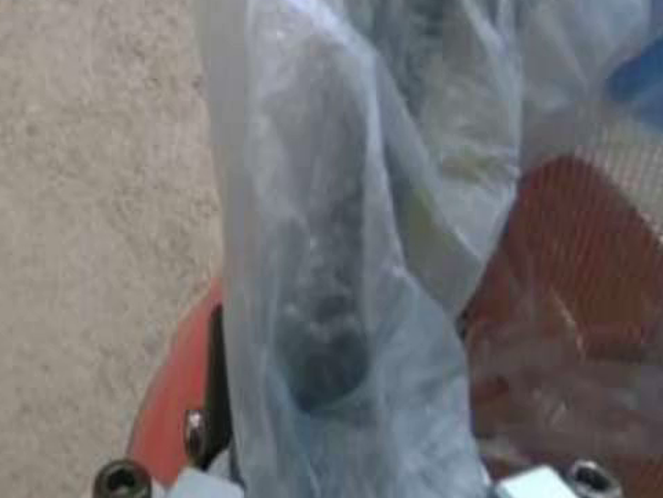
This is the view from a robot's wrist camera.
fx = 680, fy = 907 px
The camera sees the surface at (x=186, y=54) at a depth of 56.0 cm.
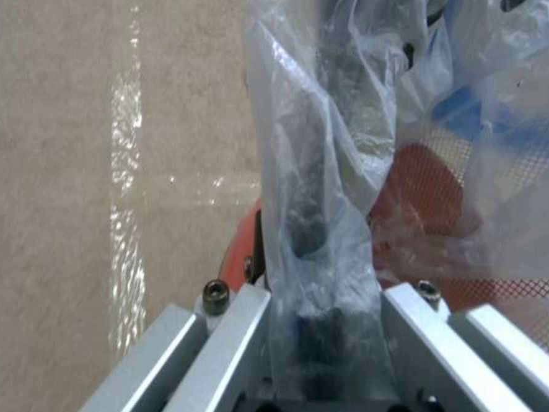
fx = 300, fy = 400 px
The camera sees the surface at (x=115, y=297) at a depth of 38.0 cm.
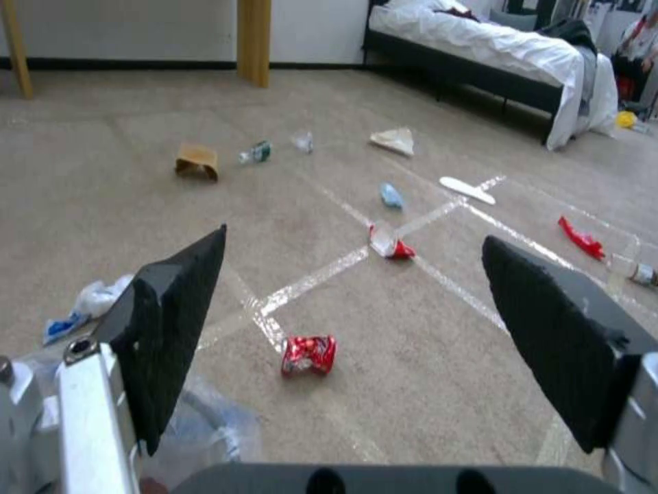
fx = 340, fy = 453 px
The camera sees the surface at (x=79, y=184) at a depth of 110.5 cm.
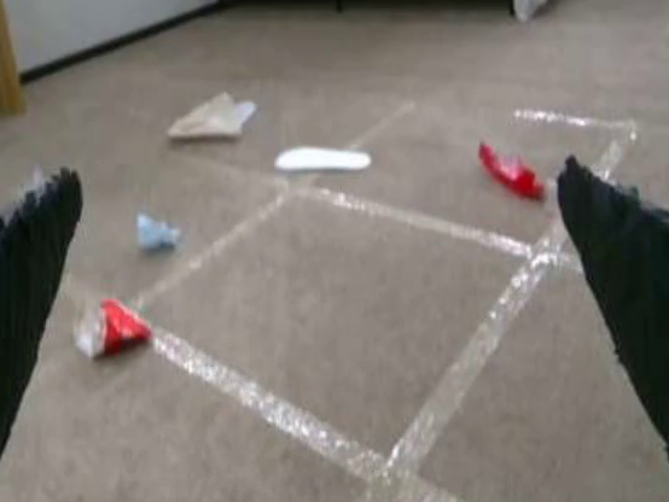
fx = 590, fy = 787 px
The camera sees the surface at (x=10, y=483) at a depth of 82.7 cm.
